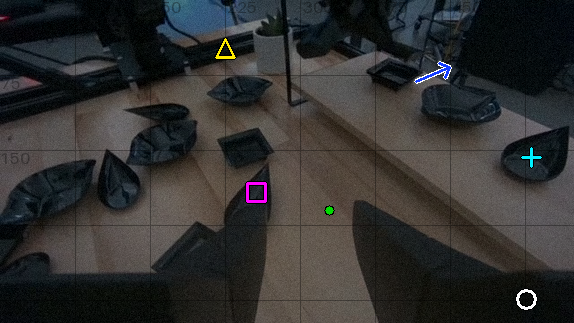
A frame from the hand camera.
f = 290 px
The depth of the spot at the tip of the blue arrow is 91.6 inches.
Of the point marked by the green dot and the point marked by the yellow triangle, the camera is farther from the point marked by the yellow triangle.
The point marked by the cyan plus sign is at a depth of 12.0 inches.
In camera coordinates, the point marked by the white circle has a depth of 1.6 inches.
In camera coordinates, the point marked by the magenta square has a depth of 12.9 inches.
